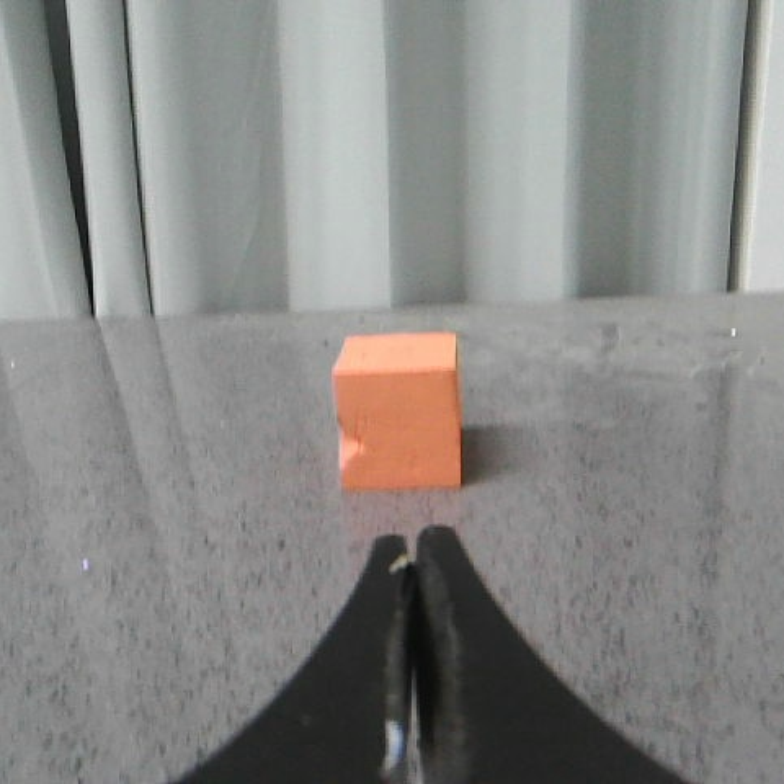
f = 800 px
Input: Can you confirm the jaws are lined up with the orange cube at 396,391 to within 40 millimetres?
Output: No.
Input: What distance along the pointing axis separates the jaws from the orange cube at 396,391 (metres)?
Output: About 0.252 metres.
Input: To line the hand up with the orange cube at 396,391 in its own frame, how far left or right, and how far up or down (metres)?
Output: Left by 0.012 metres and down by 0.069 metres.
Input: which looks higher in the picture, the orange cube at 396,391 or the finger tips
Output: The orange cube at 396,391.
